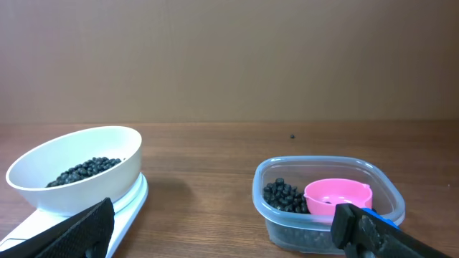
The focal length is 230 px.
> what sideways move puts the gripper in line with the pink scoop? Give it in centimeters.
13.4 to the right
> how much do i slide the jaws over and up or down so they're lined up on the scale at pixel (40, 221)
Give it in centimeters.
26.1 to the left and 17.9 down
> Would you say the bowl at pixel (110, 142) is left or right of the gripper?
left
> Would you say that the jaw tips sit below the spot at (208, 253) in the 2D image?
no
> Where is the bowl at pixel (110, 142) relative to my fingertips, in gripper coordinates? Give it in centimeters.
20.4 to the left, 11.8 down and 28.3 forward
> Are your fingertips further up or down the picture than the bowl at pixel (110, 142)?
down
